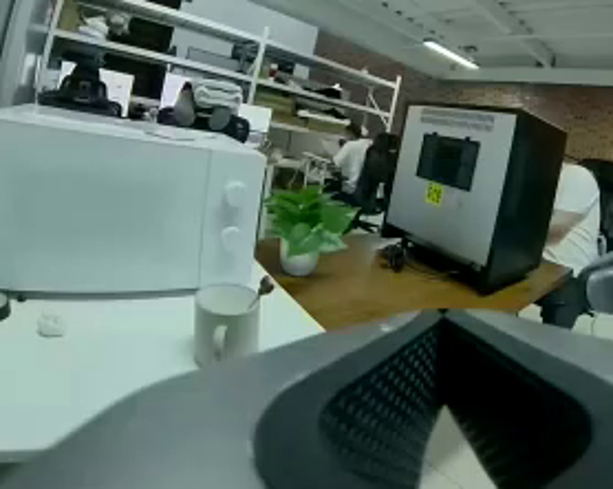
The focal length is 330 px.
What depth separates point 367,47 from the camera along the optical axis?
13.808ft

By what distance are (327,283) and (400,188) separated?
1.329 ft

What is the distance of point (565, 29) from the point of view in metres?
2.534

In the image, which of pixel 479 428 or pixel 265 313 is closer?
pixel 479 428

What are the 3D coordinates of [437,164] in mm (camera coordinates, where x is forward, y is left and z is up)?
(868, -361, 220)

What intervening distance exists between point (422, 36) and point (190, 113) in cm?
381.6

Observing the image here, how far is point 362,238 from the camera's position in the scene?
114.1 centimetres

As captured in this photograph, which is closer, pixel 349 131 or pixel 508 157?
pixel 508 157

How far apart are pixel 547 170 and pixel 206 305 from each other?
89.5 cm

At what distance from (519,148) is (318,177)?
2845 mm

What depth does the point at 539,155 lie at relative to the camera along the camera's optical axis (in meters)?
0.710

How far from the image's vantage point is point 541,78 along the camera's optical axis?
351.0 cm

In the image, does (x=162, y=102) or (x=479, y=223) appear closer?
(x=479, y=223)

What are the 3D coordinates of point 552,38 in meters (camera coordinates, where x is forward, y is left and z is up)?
(2.749, -2.872, 2.460)

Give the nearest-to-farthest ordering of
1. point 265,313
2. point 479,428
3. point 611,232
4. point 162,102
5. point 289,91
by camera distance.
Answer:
1. point 479,428
2. point 265,313
3. point 611,232
4. point 162,102
5. point 289,91

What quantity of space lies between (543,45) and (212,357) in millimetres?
4953

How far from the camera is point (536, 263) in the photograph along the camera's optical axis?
906mm

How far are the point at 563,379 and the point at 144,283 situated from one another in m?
0.610

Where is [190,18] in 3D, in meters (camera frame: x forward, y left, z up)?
(2.866, 1.265, 2.050)

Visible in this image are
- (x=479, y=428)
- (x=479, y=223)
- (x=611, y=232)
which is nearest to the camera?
(x=479, y=428)

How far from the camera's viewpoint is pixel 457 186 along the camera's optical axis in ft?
2.677

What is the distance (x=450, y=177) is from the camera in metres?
0.834

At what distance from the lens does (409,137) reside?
95.7 cm
